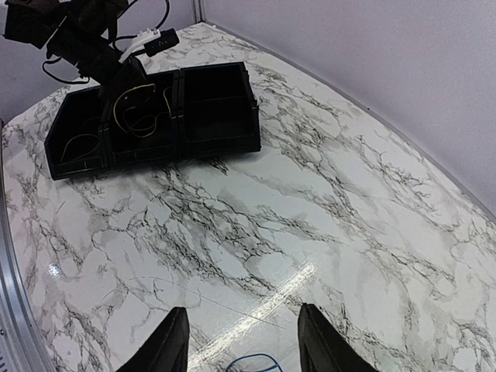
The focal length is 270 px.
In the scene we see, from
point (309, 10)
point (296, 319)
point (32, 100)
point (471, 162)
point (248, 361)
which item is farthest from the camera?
point (32, 100)

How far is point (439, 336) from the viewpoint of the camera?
0.854 ft

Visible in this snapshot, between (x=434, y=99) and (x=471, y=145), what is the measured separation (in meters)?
0.113

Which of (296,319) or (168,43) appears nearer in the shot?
(296,319)

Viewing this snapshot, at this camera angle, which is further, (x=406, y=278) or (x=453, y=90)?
(x=453, y=90)

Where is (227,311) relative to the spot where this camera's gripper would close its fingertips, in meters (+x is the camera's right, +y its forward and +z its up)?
(-0.019, 0.209, -0.104)

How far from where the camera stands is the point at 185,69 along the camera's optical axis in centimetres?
45.3

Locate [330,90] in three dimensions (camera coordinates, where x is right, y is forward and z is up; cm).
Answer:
(19.5, 54.1, 20.3)

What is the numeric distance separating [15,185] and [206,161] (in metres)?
0.409

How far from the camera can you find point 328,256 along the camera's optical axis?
0.339 meters

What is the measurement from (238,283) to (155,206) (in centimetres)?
16.7

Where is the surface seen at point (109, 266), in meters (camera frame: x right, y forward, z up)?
(-0.185, 0.332, -0.116)

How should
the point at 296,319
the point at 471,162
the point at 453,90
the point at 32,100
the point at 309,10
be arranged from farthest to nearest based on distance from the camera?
the point at 32,100 > the point at 309,10 > the point at 471,162 > the point at 453,90 > the point at 296,319

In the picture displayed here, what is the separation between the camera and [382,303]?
29.7 cm

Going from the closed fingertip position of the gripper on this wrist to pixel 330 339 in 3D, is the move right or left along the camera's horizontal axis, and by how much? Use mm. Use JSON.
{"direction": "right", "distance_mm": 25}

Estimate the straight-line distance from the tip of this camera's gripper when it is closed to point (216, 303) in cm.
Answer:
23.7

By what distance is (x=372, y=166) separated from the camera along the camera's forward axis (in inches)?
16.69

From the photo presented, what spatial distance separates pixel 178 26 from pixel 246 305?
0.866 metres

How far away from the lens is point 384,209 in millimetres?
378

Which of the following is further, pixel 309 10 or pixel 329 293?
pixel 309 10

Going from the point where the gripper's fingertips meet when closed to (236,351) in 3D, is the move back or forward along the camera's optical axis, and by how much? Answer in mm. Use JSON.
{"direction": "forward", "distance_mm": 181}

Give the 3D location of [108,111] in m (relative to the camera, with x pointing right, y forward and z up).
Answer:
(-0.219, 0.394, 0.120)

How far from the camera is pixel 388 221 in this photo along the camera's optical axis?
1.200 feet

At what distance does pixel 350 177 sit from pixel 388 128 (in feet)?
0.551

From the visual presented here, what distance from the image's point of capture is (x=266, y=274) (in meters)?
0.329

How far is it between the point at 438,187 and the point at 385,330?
281 millimetres

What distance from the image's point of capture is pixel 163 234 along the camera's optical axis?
36.1cm
